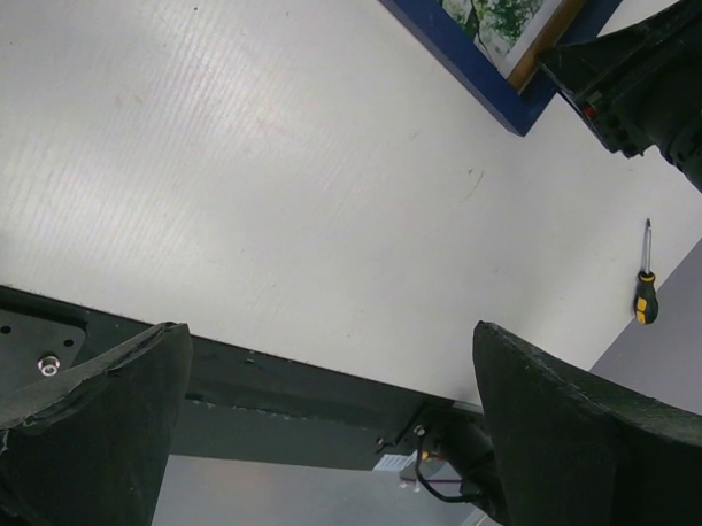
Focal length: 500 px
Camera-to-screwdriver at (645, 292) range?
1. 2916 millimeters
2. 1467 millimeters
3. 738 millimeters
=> 3. 738 millimeters
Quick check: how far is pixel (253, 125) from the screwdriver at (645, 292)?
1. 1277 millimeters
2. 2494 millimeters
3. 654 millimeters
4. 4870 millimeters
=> 3. 654 millimeters
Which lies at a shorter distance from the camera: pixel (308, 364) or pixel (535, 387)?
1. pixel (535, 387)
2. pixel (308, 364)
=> 1. pixel (535, 387)
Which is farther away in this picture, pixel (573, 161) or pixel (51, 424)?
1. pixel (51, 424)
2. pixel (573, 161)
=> 2. pixel (573, 161)
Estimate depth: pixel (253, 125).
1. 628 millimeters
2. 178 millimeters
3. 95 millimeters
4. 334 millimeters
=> 4. 334 millimeters
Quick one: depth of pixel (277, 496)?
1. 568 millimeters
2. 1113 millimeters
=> 1. 568 millimeters
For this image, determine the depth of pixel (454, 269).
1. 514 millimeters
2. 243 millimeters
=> 1. 514 millimeters
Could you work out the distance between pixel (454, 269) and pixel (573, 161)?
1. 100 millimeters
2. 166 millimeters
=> 2. 166 millimeters
